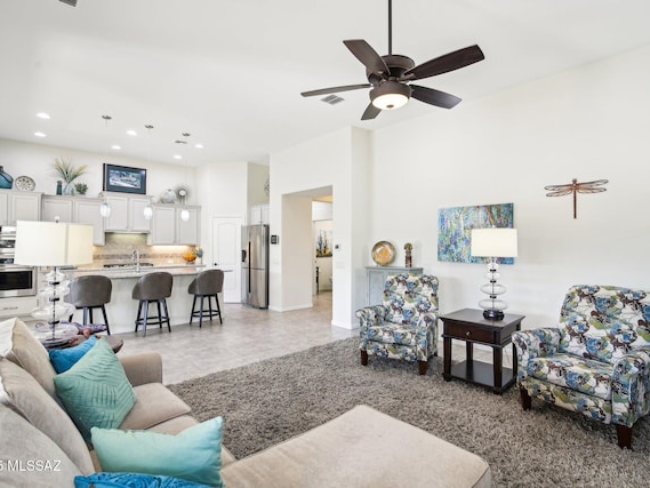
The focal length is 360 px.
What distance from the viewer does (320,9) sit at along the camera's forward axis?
115 inches

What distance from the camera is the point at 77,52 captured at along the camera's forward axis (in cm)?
353

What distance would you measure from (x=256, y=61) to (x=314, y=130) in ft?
7.28

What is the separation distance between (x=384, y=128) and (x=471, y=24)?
2605 millimetres

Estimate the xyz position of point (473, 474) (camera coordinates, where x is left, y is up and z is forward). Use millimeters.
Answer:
(-562, -873, 1350)

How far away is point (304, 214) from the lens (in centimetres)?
744

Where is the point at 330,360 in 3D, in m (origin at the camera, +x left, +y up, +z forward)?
(-0.07, -1.31, 4.02)

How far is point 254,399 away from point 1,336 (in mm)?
1865

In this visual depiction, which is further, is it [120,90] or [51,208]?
[51,208]

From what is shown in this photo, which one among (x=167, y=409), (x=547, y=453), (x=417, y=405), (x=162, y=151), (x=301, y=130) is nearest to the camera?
(x=167, y=409)

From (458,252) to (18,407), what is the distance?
4.53m

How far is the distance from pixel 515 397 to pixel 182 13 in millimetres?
4285

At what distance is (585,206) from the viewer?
3736mm

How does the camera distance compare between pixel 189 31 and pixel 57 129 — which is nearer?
pixel 189 31

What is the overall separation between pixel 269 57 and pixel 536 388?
381 centimetres

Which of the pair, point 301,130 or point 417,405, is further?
point 301,130

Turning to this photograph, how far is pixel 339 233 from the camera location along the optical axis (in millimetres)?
5831

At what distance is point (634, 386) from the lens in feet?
7.48

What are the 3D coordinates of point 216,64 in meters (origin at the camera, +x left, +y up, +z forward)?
(1.14, 1.89, 3.78)

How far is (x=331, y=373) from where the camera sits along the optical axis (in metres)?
3.64

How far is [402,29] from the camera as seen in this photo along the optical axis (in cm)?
317

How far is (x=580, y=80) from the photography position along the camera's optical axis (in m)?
3.79

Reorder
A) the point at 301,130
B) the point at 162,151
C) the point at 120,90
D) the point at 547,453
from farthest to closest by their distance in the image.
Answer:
the point at 162,151 → the point at 301,130 → the point at 120,90 → the point at 547,453
